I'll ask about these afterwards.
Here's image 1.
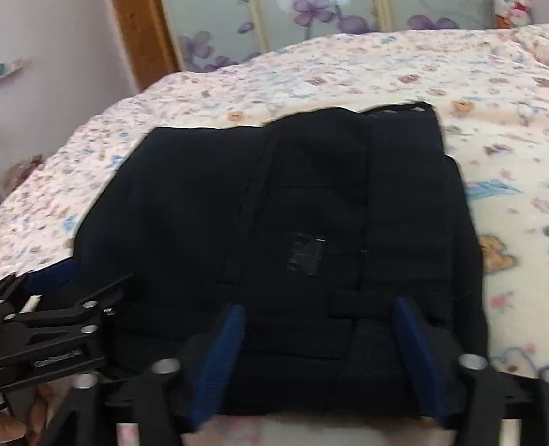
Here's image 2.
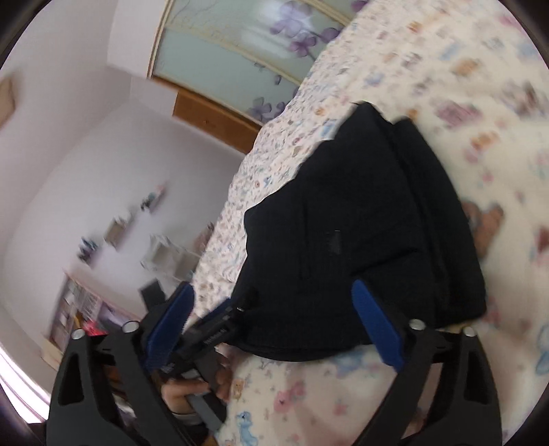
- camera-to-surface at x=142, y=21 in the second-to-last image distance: 91.2 inches
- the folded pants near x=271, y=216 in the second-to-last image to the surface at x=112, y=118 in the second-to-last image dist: 36.7 inches
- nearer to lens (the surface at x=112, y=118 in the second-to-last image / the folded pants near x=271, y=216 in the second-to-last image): the folded pants near x=271, y=216 in the second-to-last image
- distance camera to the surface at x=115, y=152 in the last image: 90.6 inches
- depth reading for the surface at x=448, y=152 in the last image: 4.4 inches
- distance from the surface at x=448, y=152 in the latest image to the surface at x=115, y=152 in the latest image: 133.4 inches
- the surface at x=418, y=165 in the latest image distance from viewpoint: 5.1 inches
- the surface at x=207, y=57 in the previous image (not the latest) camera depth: 79.3 inches
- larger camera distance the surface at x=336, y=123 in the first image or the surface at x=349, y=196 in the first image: the surface at x=336, y=123 in the first image
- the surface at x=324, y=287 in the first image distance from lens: 4.7 inches
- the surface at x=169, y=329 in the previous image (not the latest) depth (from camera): 5.2 inches
